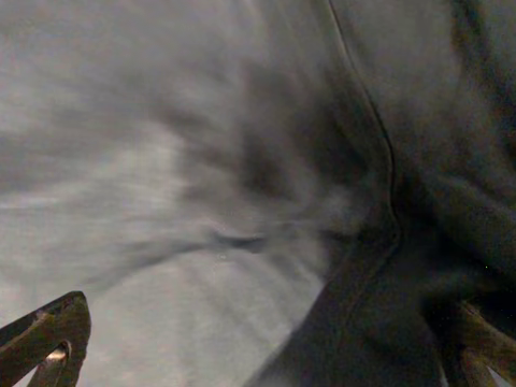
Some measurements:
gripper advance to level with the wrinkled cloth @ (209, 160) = 67 mm
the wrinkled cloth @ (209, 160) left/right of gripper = Left
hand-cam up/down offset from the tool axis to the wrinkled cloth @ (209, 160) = Up by 22 mm
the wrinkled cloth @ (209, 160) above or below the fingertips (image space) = Above
